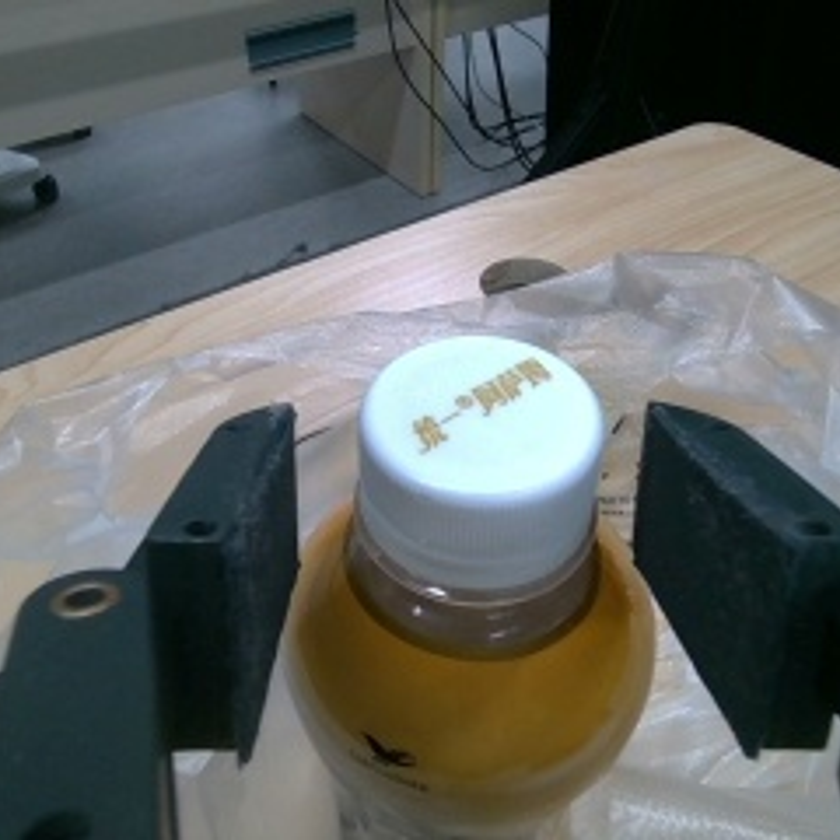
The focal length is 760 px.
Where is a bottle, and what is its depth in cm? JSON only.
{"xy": [474, 628], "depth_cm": 9.7}
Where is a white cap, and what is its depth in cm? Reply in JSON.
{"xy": [484, 425], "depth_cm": 8.9}
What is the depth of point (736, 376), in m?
0.277
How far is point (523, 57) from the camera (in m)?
1.708
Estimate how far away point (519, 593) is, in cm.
9.1
